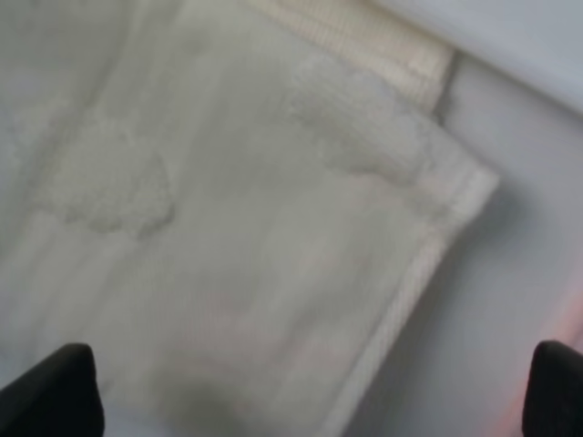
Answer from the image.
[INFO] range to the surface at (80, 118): 6.1 inches
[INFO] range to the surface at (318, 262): 6.2 inches
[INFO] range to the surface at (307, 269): 6.2 inches
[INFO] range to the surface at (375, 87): 5.8 inches
